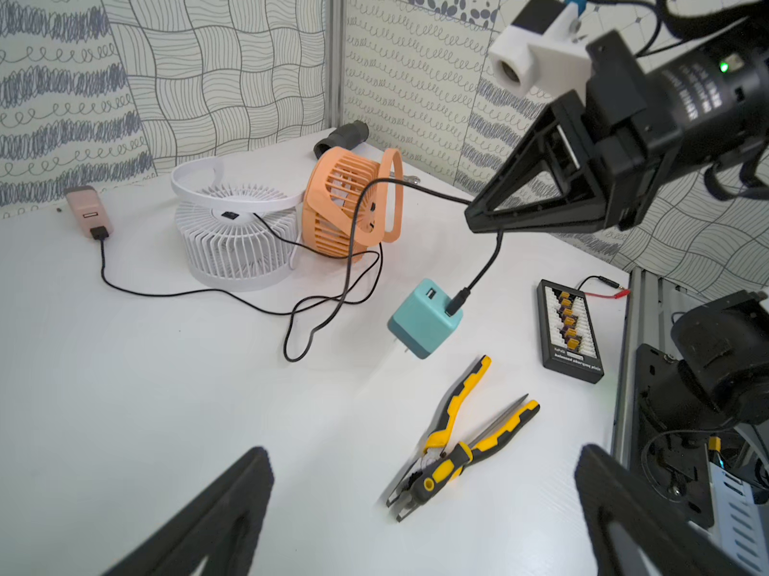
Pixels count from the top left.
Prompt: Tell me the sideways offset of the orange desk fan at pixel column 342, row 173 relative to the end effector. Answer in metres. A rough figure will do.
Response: left by 0.10 metres

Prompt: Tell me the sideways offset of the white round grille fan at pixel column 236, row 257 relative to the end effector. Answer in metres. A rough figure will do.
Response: left by 0.21 metres

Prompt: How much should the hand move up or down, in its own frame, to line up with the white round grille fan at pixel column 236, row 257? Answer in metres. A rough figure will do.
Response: down by 0.05 metres

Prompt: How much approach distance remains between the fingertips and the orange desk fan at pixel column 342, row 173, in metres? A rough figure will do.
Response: 0.33 metres

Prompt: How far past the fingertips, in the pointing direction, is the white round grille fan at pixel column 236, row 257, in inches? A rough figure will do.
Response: 10 inches

